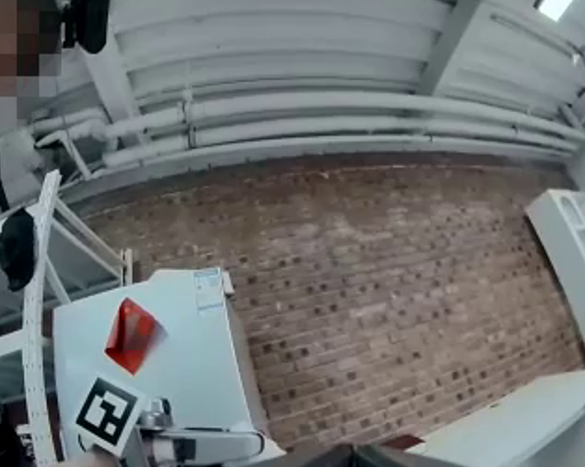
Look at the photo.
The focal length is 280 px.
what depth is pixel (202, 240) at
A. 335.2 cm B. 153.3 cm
B. 153.3 cm
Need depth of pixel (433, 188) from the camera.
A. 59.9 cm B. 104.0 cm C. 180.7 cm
C. 180.7 cm
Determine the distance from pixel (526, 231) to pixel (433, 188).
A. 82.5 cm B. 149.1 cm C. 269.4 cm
A. 82.5 cm
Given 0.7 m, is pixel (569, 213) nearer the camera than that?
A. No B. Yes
A. No
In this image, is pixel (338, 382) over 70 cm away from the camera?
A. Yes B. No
A. Yes
